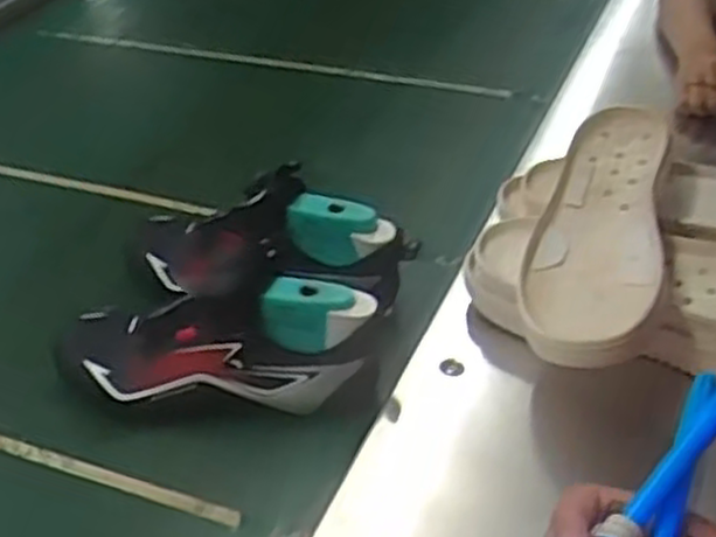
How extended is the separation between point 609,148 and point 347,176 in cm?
47.0

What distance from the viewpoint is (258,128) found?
115.7 centimetres

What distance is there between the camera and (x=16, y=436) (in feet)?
2.230

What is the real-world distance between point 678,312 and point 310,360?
0.253 metres

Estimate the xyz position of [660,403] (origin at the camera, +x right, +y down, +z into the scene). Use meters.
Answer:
(0.225, 0.100, 0.682)

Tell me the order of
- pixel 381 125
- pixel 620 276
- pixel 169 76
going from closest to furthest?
1. pixel 620 276
2. pixel 381 125
3. pixel 169 76

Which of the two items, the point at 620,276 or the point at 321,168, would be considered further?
the point at 321,168

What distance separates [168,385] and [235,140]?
58.4 cm

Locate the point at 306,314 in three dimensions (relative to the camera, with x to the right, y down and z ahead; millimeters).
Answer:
(-36, 32, 647)

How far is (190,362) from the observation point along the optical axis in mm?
666

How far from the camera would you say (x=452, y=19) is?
1321 millimetres

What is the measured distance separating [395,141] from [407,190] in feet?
0.321

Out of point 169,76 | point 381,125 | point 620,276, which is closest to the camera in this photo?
point 620,276

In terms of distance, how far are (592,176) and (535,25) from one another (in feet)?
2.046

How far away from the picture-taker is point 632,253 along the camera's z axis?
630 mm

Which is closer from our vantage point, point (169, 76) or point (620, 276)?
point (620, 276)

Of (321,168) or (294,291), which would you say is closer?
(294,291)

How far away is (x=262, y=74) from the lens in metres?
1.104

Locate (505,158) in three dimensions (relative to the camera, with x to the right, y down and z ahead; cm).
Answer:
(17.8, -13.3, 111.4)

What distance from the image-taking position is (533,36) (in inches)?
50.42

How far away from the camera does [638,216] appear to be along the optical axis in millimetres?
652

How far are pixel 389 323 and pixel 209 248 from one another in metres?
0.196

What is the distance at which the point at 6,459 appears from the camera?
2.186 feet
